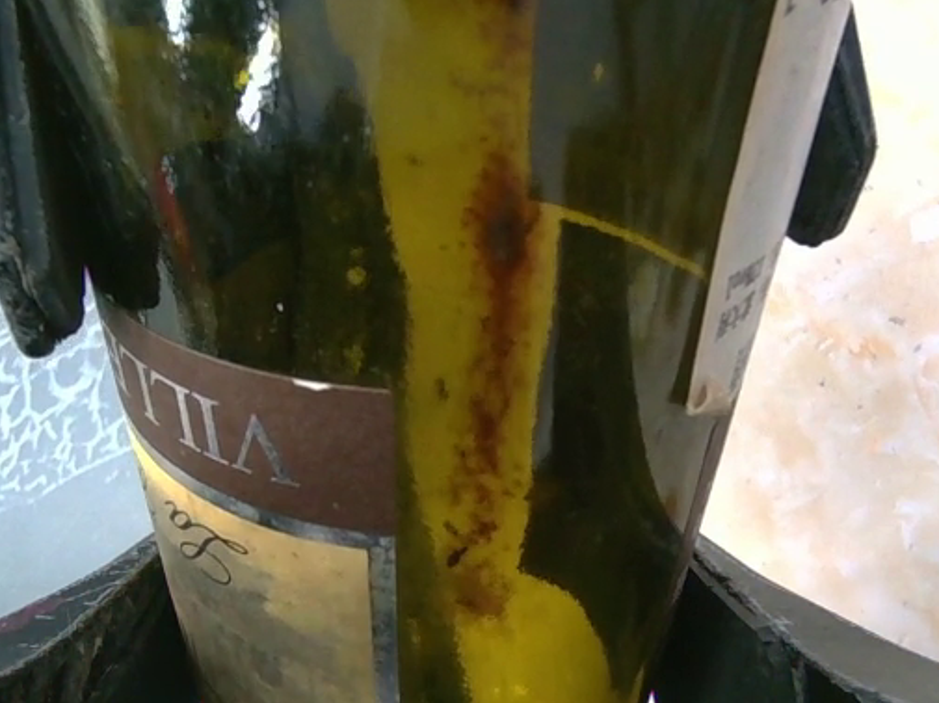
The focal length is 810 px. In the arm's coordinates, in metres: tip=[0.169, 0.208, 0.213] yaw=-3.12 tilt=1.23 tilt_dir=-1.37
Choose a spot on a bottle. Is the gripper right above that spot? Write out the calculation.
Bottle: at (426, 153)
Spot straight below the gripper: (436, 529)
Gap right in the picture ~ 0.044 m
Gap up in the picture ~ 0.009 m
Picture right, in the arm's axes = (cos(yaw), sin(yaw)) = (cos(-3.12), sin(-3.12)) = (-1.000, -0.022)
Picture up, in the arm's axes = (-sin(yaw), cos(yaw)) = (0.022, -1.000)
Move = gap right * picture right + gap up * picture up = 0.044 * (-1.000, -0.022) + 0.009 * (0.022, -1.000) = (-0.044, -0.010) m
Goal = tip + move = (0.169, 0.208) + (-0.044, -0.010) = (0.125, 0.198) m
Length of the move = sqrt((-0.044)**2 + (-0.010)**2) = 0.045 m
Lined up (within 0.02 m)? 0.045 >= 0.02, so no
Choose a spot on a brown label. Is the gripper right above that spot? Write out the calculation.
Brown label: at (257, 432)
Spot straight below the gripper: (436, 529)
Gap right in the picture ~ 0.022 m (measured in the arm's xy plane; from this camera angle, the point appears left of the landing spot)
Gap up in the picture ~ -0.006 m (measured in the arm's xy plane; from this camera angle, the point appears above the landing spot)
Picture right, in the arm's axes = (cos(yaw), sin(yaw)) = (cos(-3.12), sin(-3.12)) = (-1.000, -0.022)
Picture up, in the arm's axes = (-sin(yaw), cos(yaw)) = (0.022, -1.000)
Move = gap right * picture right + gap up * picture up = 0.022 * (-1.000, -0.022) + (-0.006) * (0.022, -1.000) = (-0.022, 0.006) m
Goal = tip + move = (0.169, 0.208) + (-0.022, 0.006) = (0.147, 0.214) m
Length of the move = sqrt((-0.022)**2 + 0.006**2) = 0.023 m
Lined up (within 0.02 m)? 0.023 >= 0.02, so no
